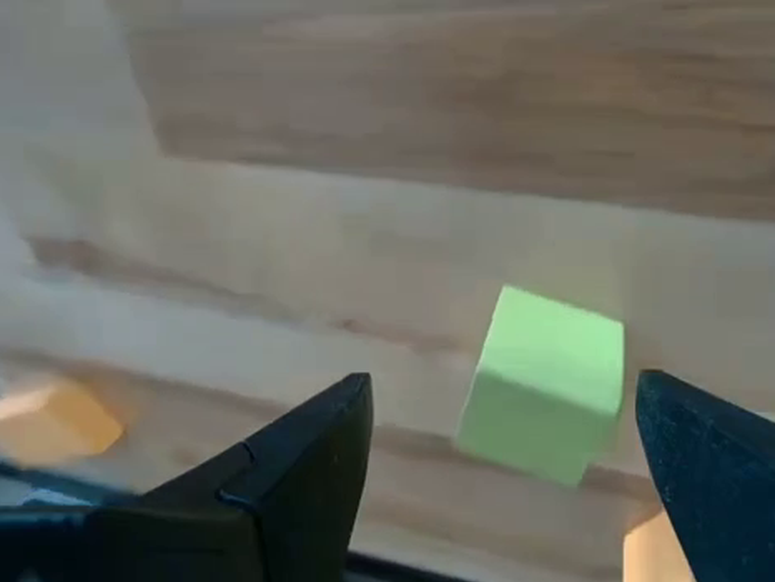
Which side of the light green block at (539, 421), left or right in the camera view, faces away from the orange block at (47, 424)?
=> Right.
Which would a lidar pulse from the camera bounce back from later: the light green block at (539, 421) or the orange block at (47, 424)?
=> The orange block.
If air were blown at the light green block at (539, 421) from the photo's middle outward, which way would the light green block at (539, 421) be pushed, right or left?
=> Right.
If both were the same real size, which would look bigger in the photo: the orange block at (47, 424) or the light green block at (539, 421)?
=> The light green block.
